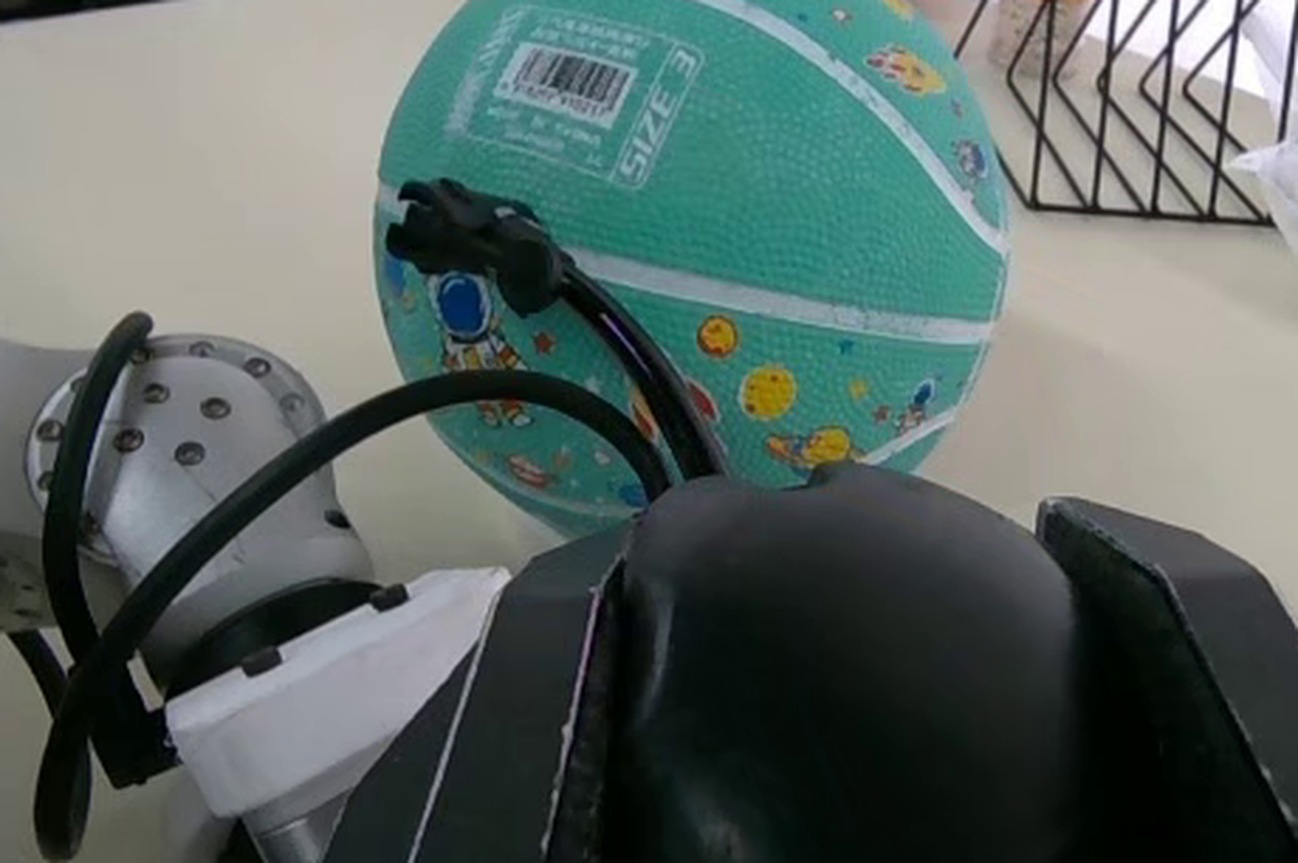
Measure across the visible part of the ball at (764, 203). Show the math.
Actual size: about 15.0 cm
Endpoints: (404, 95), (1004, 275)
Size in pixels = sqrt((1004 - 404)^2 + (275 - 95)^2) = 626 px
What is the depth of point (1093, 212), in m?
0.538
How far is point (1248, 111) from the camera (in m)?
0.657
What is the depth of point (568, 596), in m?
0.074
